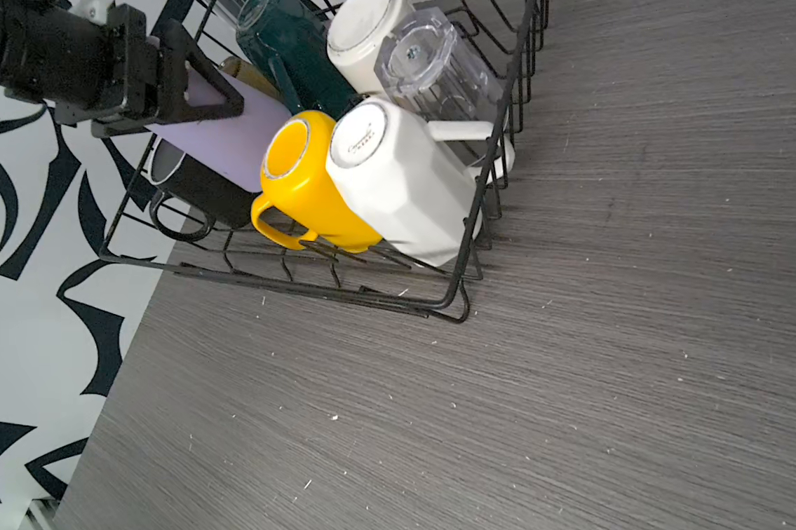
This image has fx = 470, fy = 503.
Where is the black mug at <181, 179> relative to the white mug at <406, 184> in the image, left or right?

left

Hey, can you tell me if the white mug at <406, 184> is wider than 6cm?

Yep

When the white mug at <406, 184> is the comparison point, does the black mug at <181, 179> sit closer to the camera or farther from it?

farther

